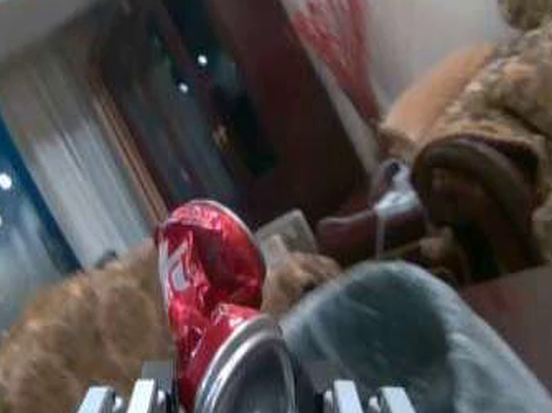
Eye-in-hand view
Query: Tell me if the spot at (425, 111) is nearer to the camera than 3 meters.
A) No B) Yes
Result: B
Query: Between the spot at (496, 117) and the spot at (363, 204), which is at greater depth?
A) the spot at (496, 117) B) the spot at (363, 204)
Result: B
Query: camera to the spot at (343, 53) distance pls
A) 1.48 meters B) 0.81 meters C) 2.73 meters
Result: C
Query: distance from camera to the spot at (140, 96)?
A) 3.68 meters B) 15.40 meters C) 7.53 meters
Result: A
